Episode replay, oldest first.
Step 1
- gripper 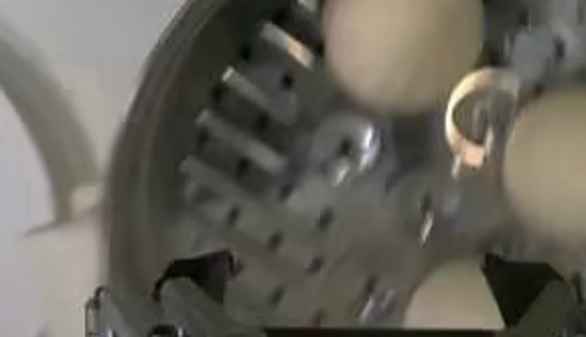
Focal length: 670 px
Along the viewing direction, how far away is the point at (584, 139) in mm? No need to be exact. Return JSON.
{"estimate_mm": 294}
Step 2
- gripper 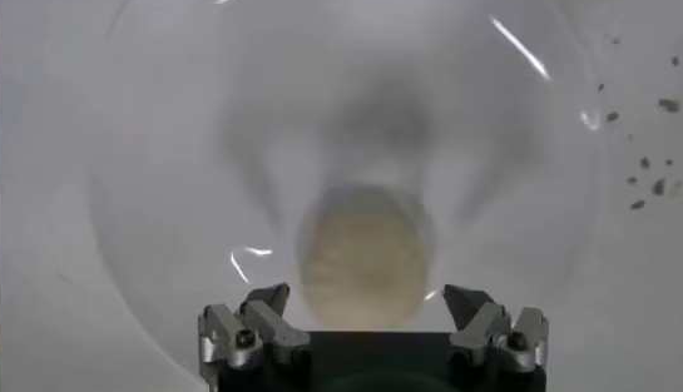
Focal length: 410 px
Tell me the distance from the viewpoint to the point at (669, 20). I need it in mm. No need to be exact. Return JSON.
{"estimate_mm": 268}
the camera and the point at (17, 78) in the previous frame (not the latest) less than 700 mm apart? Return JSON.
{"estimate": true}
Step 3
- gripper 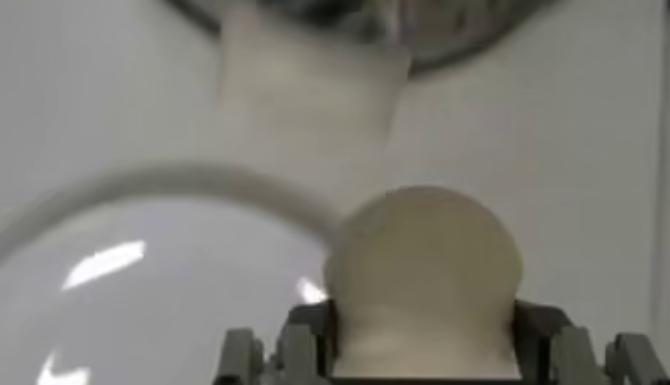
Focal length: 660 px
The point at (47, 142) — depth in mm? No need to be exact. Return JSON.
{"estimate_mm": 455}
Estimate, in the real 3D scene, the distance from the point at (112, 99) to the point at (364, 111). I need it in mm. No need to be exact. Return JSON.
{"estimate_mm": 174}
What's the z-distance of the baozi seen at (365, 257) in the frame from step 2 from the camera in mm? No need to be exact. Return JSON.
{"estimate_mm": 271}
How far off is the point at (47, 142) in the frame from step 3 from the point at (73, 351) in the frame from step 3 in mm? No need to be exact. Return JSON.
{"estimate_mm": 139}
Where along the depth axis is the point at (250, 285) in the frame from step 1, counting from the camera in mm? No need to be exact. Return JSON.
{"estimate_mm": 339}
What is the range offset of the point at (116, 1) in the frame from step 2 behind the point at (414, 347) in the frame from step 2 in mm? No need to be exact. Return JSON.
{"estimate_mm": 103}
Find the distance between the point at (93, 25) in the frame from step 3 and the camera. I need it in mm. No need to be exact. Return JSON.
{"estimate_mm": 461}
